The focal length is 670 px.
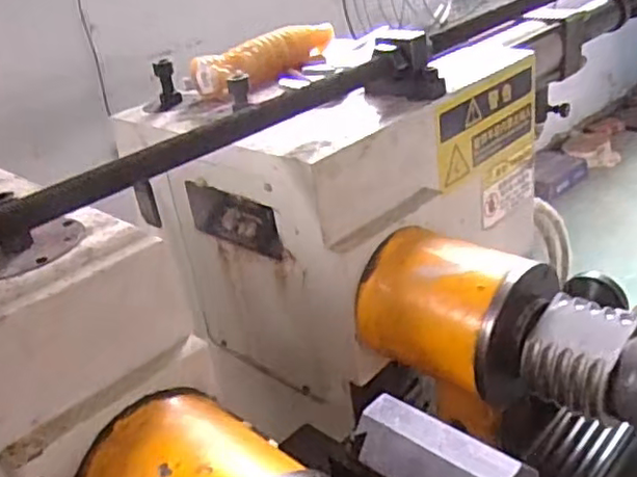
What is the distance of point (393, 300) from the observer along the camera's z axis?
58.5 cm

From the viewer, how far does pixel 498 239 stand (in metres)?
0.820

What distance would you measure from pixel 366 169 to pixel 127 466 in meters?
0.326

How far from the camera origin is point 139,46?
1.807m

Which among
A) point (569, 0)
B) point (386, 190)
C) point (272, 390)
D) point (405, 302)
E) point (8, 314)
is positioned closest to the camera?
point (8, 314)

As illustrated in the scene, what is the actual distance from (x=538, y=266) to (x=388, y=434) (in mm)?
215

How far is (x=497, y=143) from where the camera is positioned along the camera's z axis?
776 millimetres

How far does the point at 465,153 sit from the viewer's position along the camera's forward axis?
0.734 m

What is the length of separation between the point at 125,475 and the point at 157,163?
0.234 m

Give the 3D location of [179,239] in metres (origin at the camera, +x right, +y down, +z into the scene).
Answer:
(-0.162, 0.001, 0.778)

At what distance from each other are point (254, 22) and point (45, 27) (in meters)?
0.577

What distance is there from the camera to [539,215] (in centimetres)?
176.6

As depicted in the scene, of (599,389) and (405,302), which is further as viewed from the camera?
(405,302)

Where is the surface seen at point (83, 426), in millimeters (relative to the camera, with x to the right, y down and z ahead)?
(-154, 123, 437)

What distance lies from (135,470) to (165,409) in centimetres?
5.2

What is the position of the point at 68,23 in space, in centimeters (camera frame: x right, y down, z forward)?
(-64.2, -55.2, 170.8)

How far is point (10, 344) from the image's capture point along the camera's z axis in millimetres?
410

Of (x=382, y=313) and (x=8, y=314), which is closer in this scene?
(x=8, y=314)

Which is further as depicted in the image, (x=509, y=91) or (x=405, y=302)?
(x=509, y=91)

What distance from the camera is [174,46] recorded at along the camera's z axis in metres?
1.837

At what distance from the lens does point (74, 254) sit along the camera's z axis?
1.540ft

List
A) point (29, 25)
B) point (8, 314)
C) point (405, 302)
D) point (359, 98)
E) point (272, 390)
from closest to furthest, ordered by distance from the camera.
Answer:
point (8, 314) → point (405, 302) → point (359, 98) → point (272, 390) → point (29, 25)

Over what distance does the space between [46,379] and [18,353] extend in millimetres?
32
